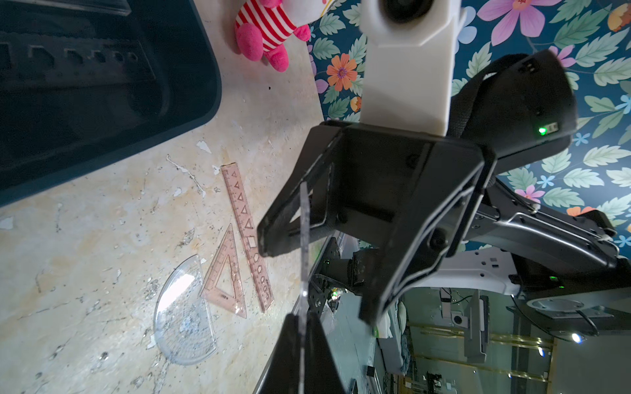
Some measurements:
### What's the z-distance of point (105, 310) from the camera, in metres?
about 0.169 metres

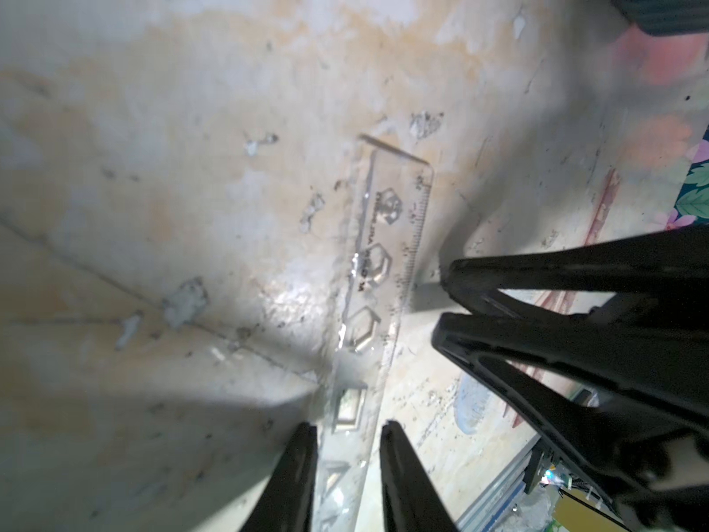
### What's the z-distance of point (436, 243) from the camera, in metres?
about 0.105 metres

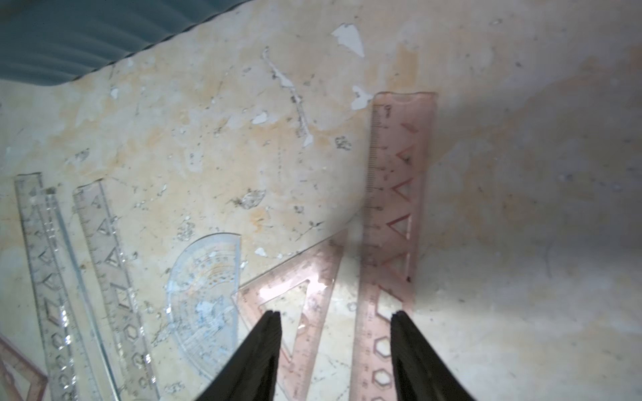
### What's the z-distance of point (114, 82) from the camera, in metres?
about 0.153 metres

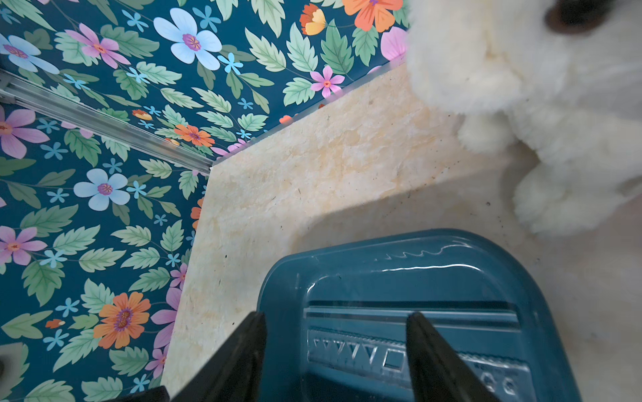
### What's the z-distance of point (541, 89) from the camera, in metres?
about 0.094 metres

